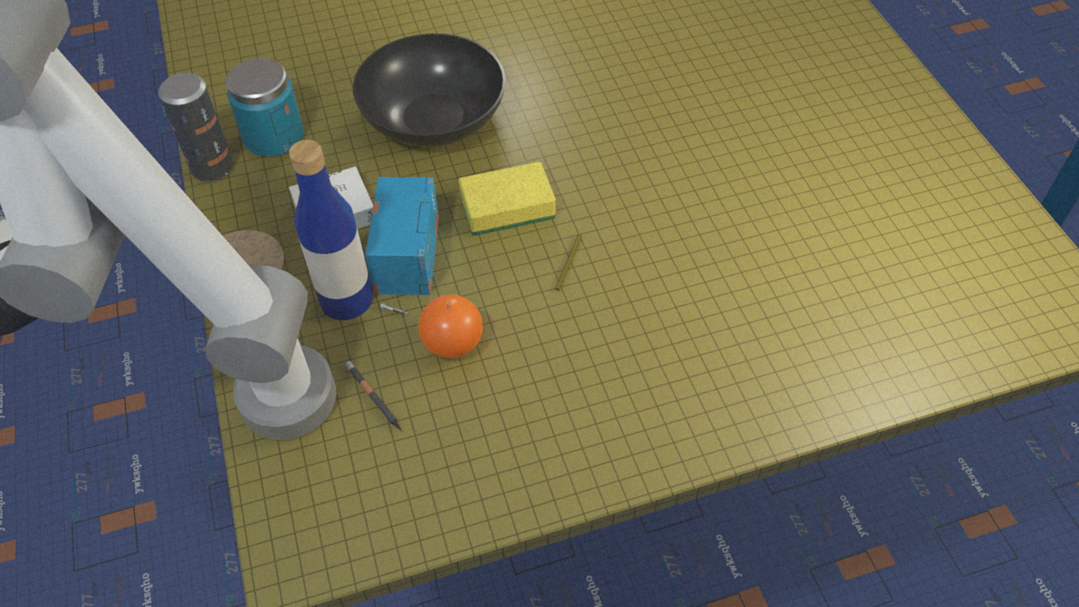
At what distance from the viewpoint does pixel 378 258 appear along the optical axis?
107.3cm

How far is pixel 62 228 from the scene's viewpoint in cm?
76.2

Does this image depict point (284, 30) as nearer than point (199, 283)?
No

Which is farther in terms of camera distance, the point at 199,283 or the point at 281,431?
the point at 281,431

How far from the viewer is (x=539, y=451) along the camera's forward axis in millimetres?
1004

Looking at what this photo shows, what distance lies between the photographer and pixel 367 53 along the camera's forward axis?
54.17 inches

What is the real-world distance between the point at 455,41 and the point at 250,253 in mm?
394

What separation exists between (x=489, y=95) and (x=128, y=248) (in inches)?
50.45

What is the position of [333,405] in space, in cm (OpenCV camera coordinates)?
(-21.4, 10.6, 103.3)

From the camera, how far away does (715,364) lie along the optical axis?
3.491ft

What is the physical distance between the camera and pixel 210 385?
2014 millimetres

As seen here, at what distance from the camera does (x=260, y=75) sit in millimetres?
1197

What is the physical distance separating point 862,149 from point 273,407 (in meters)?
0.779

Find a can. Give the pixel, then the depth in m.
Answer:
[196,126], 1.157 m

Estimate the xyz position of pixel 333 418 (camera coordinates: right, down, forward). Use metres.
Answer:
(-0.213, 0.119, 1.030)

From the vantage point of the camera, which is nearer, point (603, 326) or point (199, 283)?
point (199, 283)

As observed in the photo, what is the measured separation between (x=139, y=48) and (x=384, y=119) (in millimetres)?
1678

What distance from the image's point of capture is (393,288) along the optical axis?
3.658 ft

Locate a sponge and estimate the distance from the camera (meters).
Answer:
(506,199), 1.164 meters
